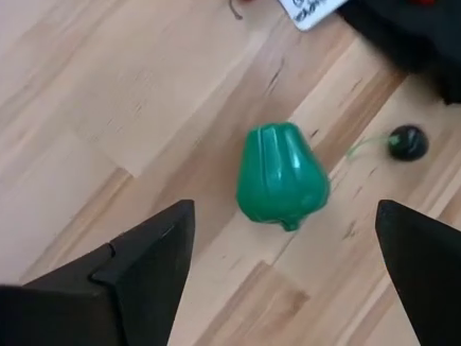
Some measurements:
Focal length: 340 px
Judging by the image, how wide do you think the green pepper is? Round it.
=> ~5 cm
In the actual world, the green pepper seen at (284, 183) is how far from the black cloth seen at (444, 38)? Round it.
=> ~14 cm
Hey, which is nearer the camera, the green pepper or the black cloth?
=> the green pepper
